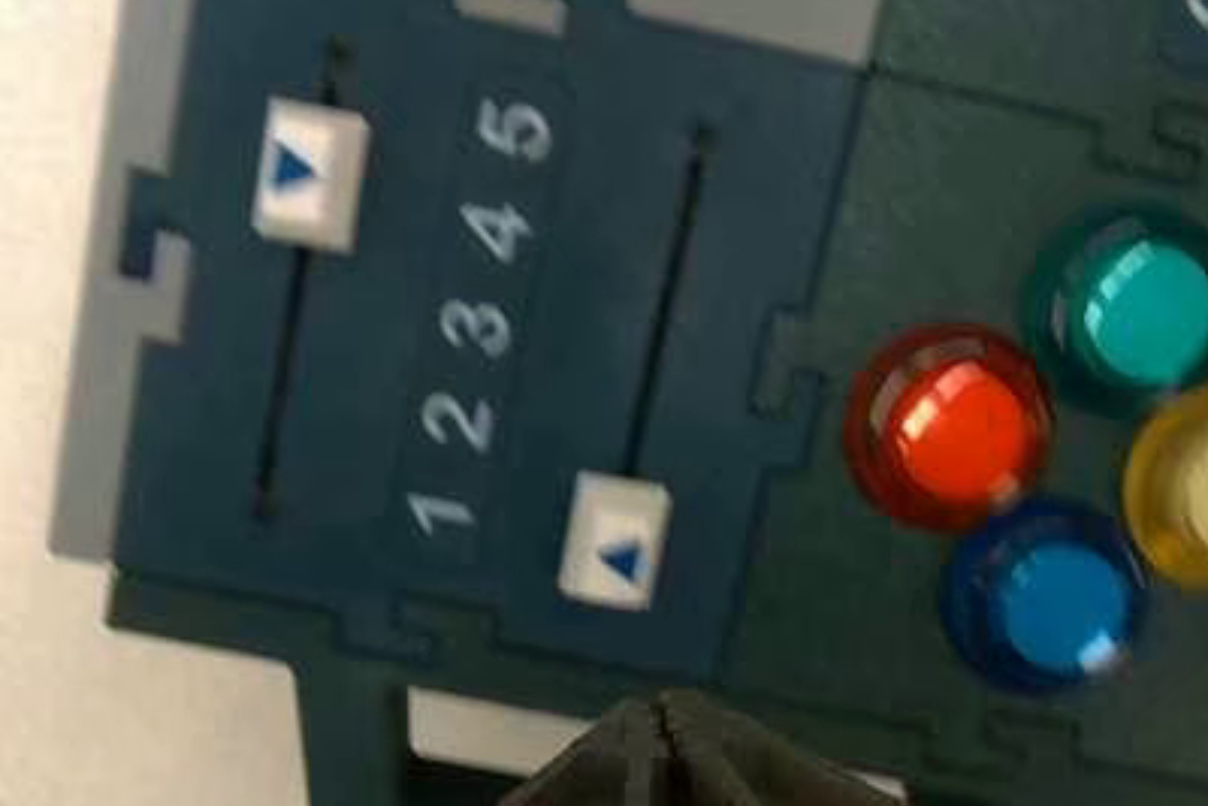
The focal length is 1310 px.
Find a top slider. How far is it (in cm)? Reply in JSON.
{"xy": [297, 173], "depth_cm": 18.1}
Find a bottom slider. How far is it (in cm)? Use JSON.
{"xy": [617, 538], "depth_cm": 19.5}
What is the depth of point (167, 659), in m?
0.299
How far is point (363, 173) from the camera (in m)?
0.196
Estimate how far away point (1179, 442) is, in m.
0.203
